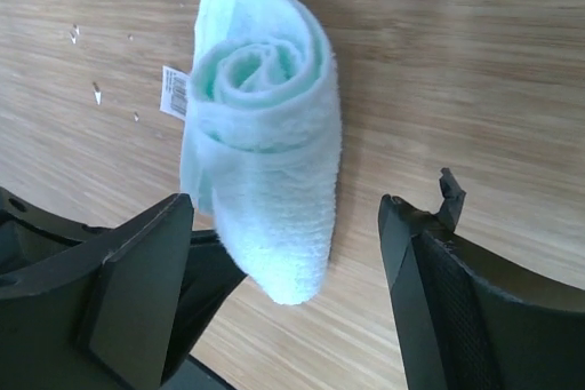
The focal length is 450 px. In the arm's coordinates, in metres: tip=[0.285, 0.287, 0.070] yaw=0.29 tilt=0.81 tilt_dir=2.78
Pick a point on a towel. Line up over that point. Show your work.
Towel: at (261, 150)
Going straight down, the gripper lands at: (369, 155)
Gap right in the picture ≈ -0.021 m
Gap up in the picture ≈ 0.010 m
Picture right, in the arm's axes = (cos(yaw), sin(yaw)) = (cos(0.29), sin(0.29)) = (0.958, 0.286)
Picture up, in the arm's axes = (-sin(yaw), cos(yaw)) = (-0.286, 0.958)
Move = gap right × picture right + gap up × picture up = -0.021 × (0.958, 0.286) + 0.010 × (-0.286, 0.958) = (-0.023, 0.004) m
New position = tip + move = (0.285, 0.287) + (-0.023, 0.004) = (0.262, 0.291) m
Length of the move = √((-0.023)² + 0.004²) = 0.023 m
Lined up to begin with (within 0.02 m)? 0.023 ≥ 0.02, so no
